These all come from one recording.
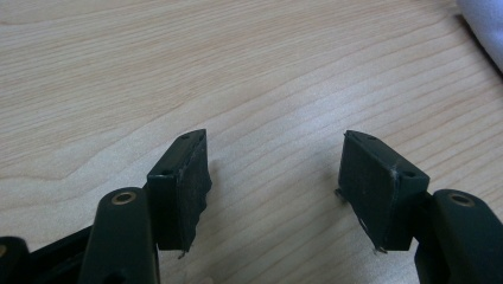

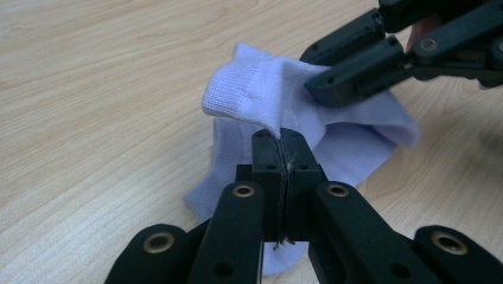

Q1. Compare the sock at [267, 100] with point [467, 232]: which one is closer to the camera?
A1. the sock at [267, 100]

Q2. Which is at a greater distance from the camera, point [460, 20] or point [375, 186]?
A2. point [375, 186]

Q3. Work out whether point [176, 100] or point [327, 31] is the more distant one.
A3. point [327, 31]

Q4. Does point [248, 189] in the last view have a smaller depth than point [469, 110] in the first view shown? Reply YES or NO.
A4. YES

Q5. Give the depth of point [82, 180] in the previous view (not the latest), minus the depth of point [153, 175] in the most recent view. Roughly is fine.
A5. -5 cm

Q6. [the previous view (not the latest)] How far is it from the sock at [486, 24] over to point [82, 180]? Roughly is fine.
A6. roughly 21 cm

